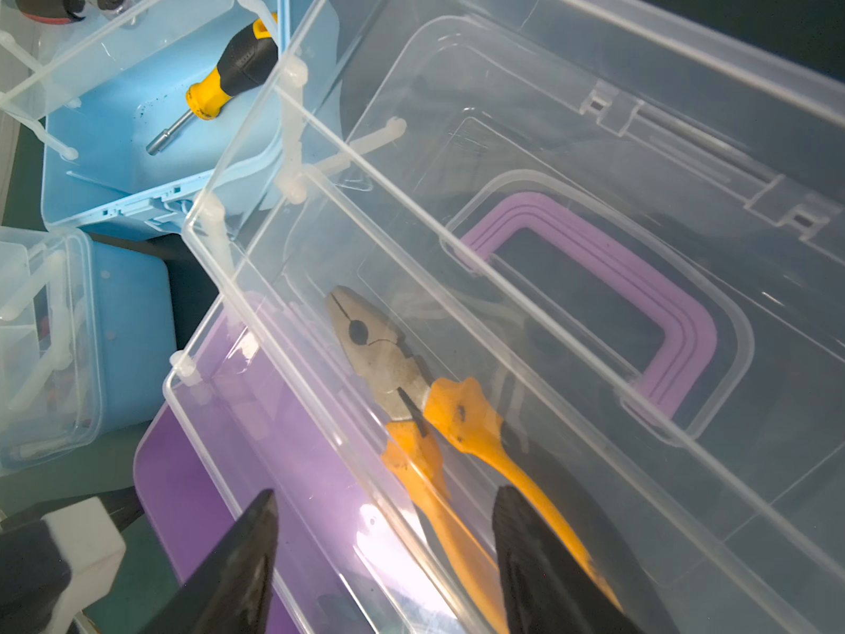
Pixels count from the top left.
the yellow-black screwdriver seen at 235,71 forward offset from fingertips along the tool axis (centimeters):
27.1
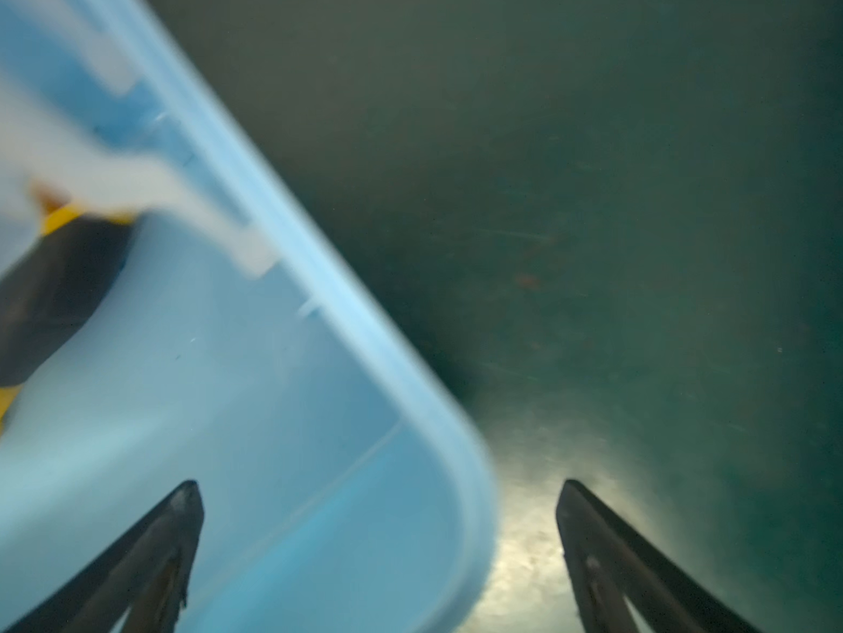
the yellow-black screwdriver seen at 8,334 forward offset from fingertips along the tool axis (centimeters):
2.7
